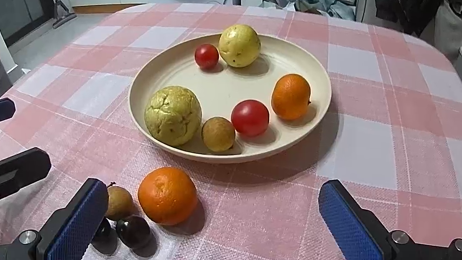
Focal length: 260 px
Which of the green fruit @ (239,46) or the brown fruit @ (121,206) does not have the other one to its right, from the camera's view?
The green fruit
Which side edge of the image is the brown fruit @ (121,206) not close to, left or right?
Right
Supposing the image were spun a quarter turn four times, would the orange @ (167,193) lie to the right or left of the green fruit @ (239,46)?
Left
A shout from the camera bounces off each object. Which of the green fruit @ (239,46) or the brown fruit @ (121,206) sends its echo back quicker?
The brown fruit
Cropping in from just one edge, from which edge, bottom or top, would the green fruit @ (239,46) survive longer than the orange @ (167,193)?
Bottom
